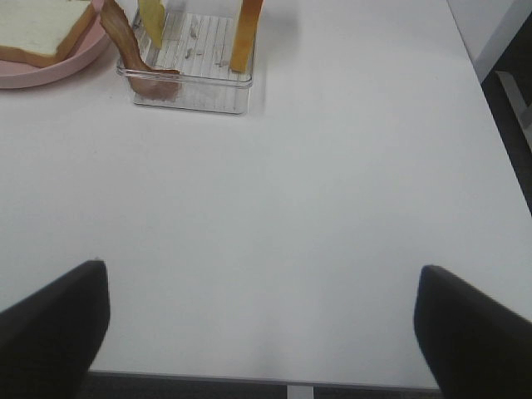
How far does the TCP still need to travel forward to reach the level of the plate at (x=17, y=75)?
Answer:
324 millimetres
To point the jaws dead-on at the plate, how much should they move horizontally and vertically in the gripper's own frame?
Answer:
Left by 236 millimetres, up by 26 millimetres
